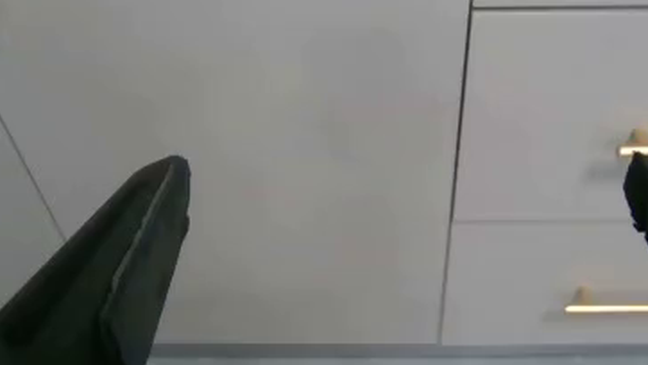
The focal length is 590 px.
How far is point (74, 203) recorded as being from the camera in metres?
0.63

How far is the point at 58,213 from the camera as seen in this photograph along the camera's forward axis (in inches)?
25.33

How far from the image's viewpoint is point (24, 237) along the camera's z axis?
669 millimetres

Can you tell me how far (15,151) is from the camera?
0.58 meters

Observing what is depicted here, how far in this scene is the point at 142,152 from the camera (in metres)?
0.57
